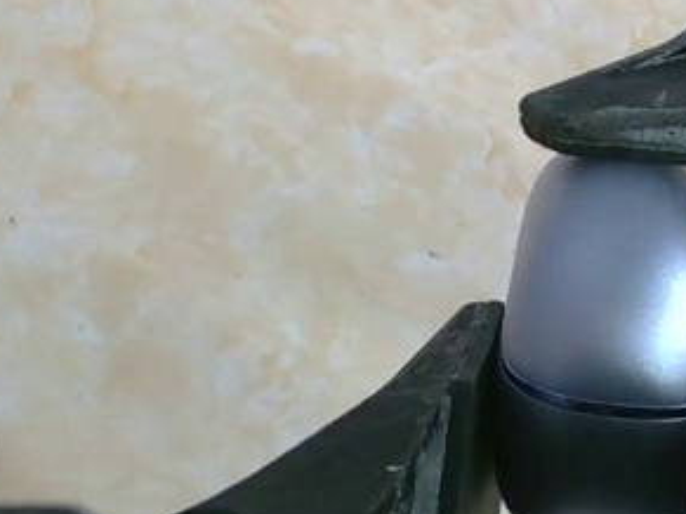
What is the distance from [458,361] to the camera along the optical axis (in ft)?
0.39

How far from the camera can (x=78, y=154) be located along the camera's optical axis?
484mm

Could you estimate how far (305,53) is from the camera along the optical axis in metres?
0.55

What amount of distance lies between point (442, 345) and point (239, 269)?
34.8 cm

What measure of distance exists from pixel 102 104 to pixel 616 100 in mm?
397

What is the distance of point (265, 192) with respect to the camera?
49.9 centimetres

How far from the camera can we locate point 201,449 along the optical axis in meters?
0.43

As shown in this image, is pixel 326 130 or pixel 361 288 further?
pixel 326 130

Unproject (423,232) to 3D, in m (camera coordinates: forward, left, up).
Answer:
(0.510, -0.040, 0.012)

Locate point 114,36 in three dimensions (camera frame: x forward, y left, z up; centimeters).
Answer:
(52.3, 10.5, 10.6)

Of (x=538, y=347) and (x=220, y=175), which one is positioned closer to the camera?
(x=538, y=347)

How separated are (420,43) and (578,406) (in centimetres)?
48.9

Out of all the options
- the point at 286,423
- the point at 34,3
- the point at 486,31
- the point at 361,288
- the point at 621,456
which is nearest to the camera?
the point at 621,456

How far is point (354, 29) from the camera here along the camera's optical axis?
0.57 metres

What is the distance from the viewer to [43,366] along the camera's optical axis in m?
0.43

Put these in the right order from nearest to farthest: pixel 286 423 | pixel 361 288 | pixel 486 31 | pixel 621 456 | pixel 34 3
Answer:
1. pixel 621 456
2. pixel 286 423
3. pixel 361 288
4. pixel 34 3
5. pixel 486 31

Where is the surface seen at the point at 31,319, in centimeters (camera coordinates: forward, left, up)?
(43.9, 11.6, -2.4)

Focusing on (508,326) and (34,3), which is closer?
(508,326)

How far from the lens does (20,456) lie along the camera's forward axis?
41.1 cm

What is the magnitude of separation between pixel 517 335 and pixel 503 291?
394 mm

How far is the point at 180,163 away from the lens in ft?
1.62

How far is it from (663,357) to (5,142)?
0.41m

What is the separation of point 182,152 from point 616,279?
1.324ft
